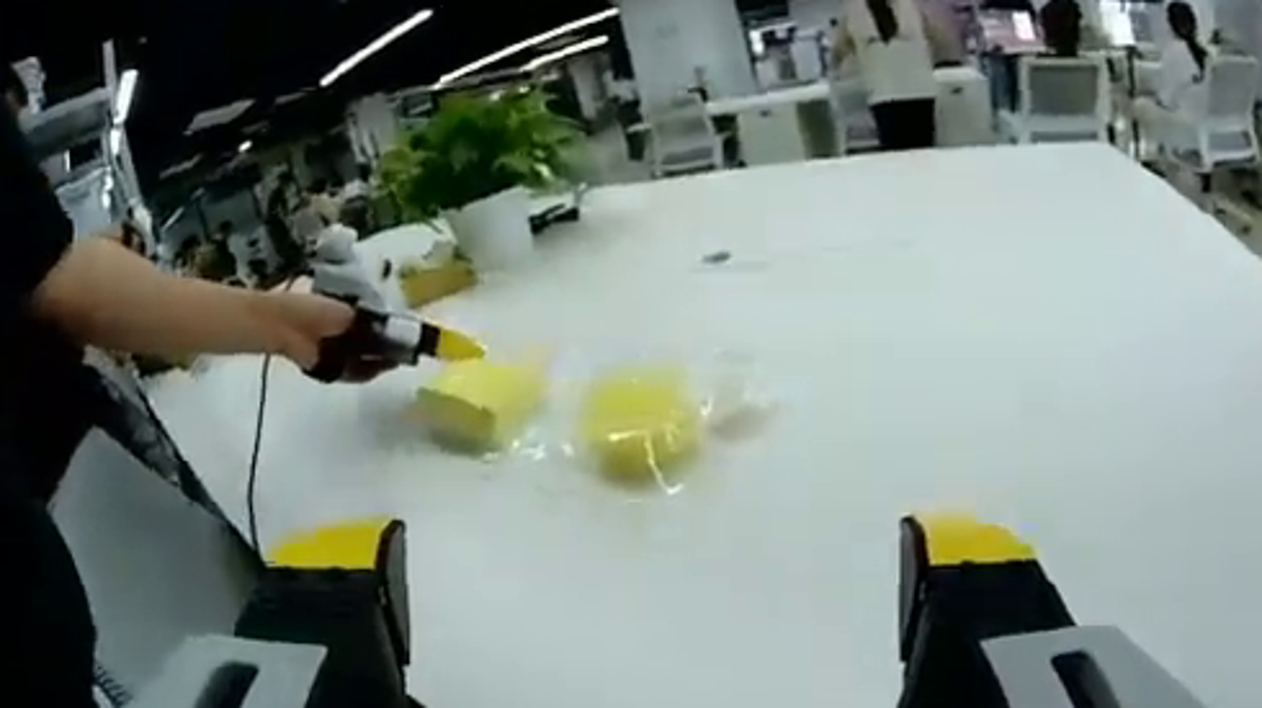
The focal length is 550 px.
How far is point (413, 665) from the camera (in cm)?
22.3
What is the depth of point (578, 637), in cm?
23.2
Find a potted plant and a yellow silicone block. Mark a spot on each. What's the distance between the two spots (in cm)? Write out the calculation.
Potted plant: pixel (488, 148), depth ~ 86.6 cm
Yellow silicone block: pixel (637, 423), depth ~ 34.1 cm
Difference in the image plane ~ 41.5 cm
Depth difference = 86.6 - 34.1 = 52.5 cm
Total distance = sqrt(difference in the image plane**2 + depth difference**2) = sqrt(41.5**2 + 52.5**2) = 66.9 cm
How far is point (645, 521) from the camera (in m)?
0.30
